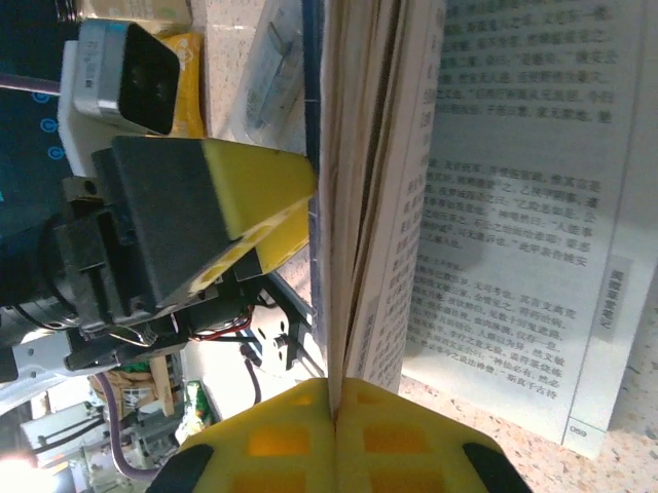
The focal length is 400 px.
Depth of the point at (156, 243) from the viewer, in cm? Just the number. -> 13.2
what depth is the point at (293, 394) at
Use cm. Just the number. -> 8.1
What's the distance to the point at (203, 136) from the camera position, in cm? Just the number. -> 40.3
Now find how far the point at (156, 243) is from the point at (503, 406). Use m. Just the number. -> 0.162
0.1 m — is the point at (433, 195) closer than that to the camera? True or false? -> False
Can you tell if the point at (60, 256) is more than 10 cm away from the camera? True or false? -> True
